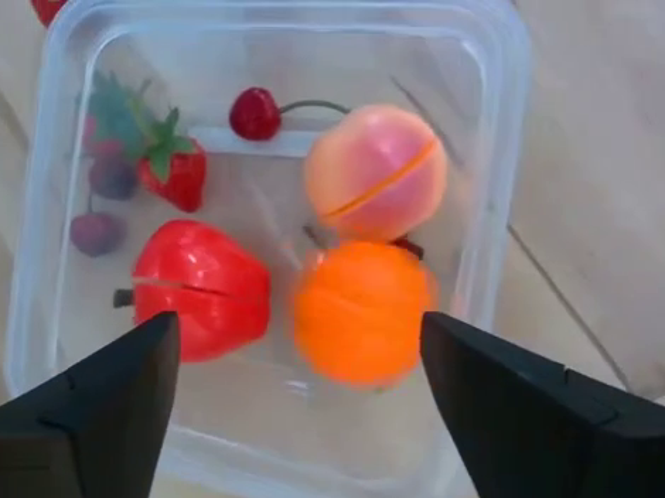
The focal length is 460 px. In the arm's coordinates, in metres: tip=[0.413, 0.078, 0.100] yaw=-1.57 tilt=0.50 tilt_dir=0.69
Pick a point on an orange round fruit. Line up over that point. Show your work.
Orange round fruit: at (367, 292)
Going straight down, the gripper lands at: (354, 308)
Error right in the image ≈ 0.004 m
Error up in the image ≈ 0.006 m
Image right, in the arm's axes = (cos(yaw), sin(yaw)) = (cos(-1.57), sin(-1.57)) = (0.001, -1.000)
Image up, in the arm's axes = (-sin(yaw), cos(yaw)) = (1.000, 0.001)
Move = error right · image right + error up · image up = 0.004 · (0.001, -1.000) + 0.006 · (1.000, 0.001) = (0.006, -0.004) m
Target = tip + move = (0.413, 0.078) + (0.006, -0.004) = (0.419, 0.074) m
Distance to move = √(0.006² + (-0.004)²) = 0.007 m
Lined up before moving (within 0.02 m)? 0.007 < 0.02, so yes
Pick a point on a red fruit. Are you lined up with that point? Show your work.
Red fruit: at (96, 232)
Going straight down, the gripper lands at: (354, 308)
Error right in the image ≈ -0.136 m
Error up in the image ≈ 0.031 m
Image right, in the arm's axes = (cos(yaw), sin(yaw)) = (cos(-1.57), sin(-1.57)) = (0.001, -1.000)
Image up, in the arm's axes = (-sin(yaw), cos(yaw)) = (1.000, 0.001)
Move = error right · image right + error up · image up = -0.136 · (0.001, -1.000) + 0.031 · (1.000, 0.001) = (0.031, 0.136) m
Target = tip + move = (0.413, 0.078) + (0.031, 0.136) = (0.444, 0.214) m
Distance to move = √(0.031² + 0.136²) = 0.139 m
Lined up (within 0.02 m)? 0.139 ≥ 0.02, so no
